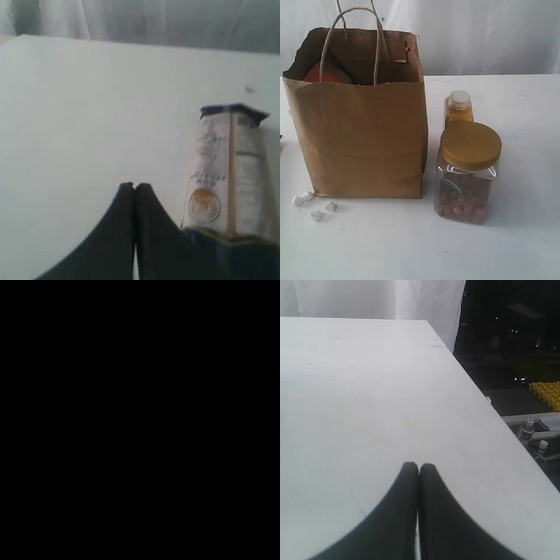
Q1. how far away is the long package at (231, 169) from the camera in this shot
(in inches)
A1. 12.8

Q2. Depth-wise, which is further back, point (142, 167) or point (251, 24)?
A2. point (251, 24)

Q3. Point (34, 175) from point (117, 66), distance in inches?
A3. 14.0

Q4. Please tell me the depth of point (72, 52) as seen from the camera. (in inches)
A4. 28.7

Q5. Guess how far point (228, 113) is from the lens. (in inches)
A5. 16.0

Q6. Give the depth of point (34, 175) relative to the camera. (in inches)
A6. 14.6

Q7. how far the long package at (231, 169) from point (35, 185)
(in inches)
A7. 9.3

